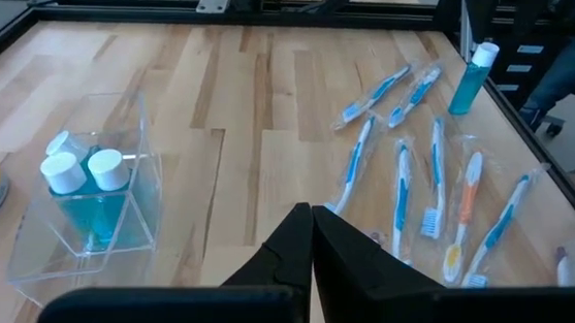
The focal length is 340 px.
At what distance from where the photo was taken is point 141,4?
0.607 meters

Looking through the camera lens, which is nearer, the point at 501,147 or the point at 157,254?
the point at 157,254

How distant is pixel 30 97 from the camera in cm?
42.4

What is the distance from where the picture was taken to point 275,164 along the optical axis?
36.3 centimetres

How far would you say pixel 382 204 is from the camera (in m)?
0.329

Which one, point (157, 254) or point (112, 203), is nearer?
point (112, 203)

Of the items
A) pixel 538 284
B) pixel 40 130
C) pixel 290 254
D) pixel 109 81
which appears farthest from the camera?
pixel 109 81

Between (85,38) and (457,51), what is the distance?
2.028ft

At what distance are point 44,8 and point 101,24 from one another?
0.100 metres

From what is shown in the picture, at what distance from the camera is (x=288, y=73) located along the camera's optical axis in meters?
0.488

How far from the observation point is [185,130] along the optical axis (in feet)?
1.292

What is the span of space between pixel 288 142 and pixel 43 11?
522 millimetres

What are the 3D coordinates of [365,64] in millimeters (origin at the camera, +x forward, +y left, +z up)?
(515, -120, 149)

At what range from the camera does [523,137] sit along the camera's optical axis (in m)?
0.412

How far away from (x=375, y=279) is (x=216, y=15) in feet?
1.972

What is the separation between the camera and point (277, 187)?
34.1 centimetres

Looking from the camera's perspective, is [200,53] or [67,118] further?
[200,53]

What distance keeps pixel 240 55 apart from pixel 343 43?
0.175m

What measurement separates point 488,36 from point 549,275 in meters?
0.484

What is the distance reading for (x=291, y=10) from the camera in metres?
0.582

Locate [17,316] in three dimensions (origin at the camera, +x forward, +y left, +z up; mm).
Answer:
(243, 202, -116)

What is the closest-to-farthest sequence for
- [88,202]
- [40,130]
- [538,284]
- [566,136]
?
1. [88,202]
2. [538,284]
3. [40,130]
4. [566,136]

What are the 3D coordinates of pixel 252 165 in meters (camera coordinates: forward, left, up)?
(0.360, 0.038, -0.004)
